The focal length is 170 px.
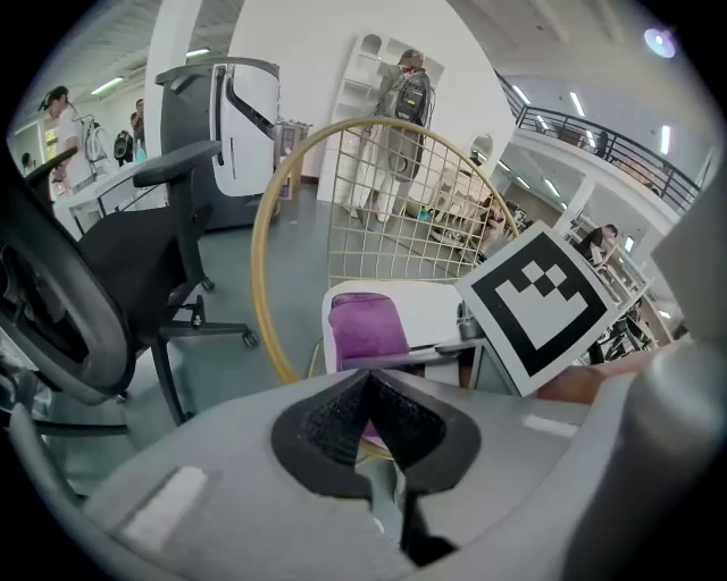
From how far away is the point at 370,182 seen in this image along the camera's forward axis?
131.8 cm

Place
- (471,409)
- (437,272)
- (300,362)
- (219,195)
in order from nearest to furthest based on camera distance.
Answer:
(471,409), (300,362), (219,195), (437,272)

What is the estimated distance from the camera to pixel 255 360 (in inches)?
20.95

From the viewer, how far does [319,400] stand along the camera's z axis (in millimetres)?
66

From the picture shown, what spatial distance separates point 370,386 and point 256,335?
2.052ft

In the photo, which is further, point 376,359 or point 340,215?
point 340,215

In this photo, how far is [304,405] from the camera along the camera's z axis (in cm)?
6.0

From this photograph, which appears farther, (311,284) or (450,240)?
(450,240)

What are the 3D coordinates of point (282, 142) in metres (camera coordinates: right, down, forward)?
(-0.687, -1.222, 1.073)

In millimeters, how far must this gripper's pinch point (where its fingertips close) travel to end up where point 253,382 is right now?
599

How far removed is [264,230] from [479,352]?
0.166 m

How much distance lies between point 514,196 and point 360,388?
884.3 centimetres

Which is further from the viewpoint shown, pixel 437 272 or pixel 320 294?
pixel 437 272

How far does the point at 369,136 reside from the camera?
1.032 meters

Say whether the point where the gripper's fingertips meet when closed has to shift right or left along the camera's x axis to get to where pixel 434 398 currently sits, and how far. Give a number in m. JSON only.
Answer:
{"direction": "right", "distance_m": 0.023}

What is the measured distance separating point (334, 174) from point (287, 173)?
1.639 m

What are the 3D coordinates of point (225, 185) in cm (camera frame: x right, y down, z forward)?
(-80.4, -60.1, 73.1)

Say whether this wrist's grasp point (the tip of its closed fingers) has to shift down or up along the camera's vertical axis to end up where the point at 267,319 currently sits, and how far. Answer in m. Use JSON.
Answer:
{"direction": "up", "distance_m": 0.031}

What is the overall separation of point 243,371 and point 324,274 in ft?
1.999

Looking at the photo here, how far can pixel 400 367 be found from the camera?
107 mm

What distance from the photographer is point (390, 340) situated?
0.490 ft

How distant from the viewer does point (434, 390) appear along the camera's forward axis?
7.4 cm

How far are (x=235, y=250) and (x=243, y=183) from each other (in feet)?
1.340

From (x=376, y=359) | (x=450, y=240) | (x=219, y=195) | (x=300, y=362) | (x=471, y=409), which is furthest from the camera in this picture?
(x=450, y=240)

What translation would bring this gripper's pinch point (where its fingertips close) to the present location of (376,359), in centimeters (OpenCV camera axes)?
(0.0, -0.2, 1.2)

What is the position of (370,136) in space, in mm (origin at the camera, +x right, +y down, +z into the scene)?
(40, -1160, 1040)

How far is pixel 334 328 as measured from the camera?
16.9 centimetres
